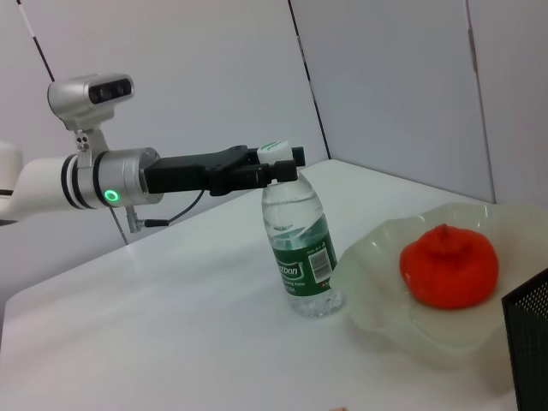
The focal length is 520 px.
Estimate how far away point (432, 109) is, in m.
0.667
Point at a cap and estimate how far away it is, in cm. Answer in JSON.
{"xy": [275, 151], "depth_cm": 47.5}
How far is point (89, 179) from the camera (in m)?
0.494
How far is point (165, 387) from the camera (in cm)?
49.2
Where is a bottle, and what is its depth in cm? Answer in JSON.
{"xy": [295, 222], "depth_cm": 49.0}
